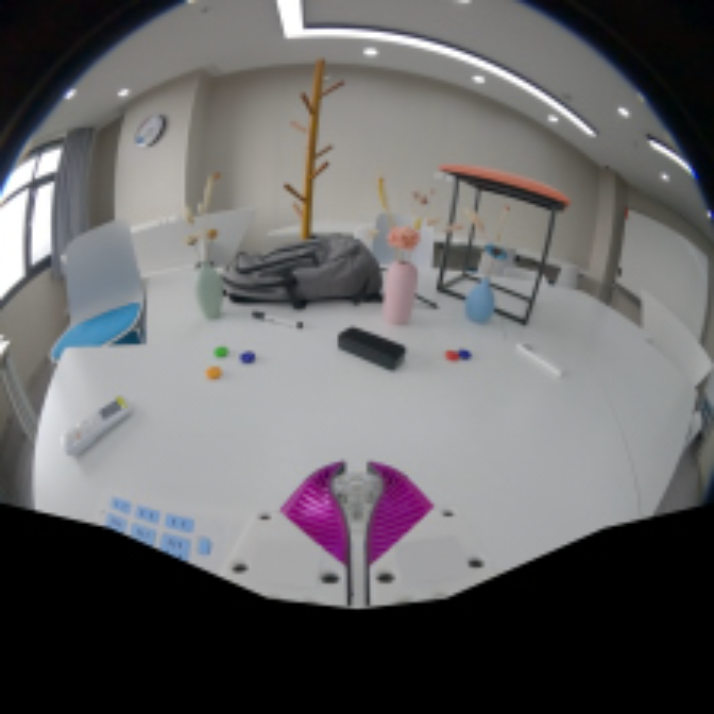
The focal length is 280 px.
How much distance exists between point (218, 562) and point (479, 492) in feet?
1.028

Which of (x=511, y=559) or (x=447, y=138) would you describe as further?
(x=447, y=138)

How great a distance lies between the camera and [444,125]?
2.014 m

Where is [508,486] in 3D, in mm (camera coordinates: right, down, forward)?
(205, 176, 307)

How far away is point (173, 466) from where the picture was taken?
28.9cm

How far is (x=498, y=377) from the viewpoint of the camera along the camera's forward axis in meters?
0.527

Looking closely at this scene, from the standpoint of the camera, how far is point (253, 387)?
1.477ft

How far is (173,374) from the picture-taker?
45.2cm

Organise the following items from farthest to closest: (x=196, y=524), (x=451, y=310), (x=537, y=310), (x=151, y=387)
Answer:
1. (x=537, y=310)
2. (x=451, y=310)
3. (x=151, y=387)
4. (x=196, y=524)

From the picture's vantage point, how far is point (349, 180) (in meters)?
2.335

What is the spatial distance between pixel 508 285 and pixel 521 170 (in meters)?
2.484

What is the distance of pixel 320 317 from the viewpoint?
0.706 meters

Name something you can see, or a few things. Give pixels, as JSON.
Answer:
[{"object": "small white charger", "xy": [368, 489]}]

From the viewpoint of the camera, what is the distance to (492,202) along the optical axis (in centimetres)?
252.3

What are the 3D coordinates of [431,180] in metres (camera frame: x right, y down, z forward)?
(0.765, -1.808, 2.379)

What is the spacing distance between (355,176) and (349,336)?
245.9cm

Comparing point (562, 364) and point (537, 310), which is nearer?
point (562, 364)

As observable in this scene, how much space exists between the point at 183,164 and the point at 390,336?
8.248 ft
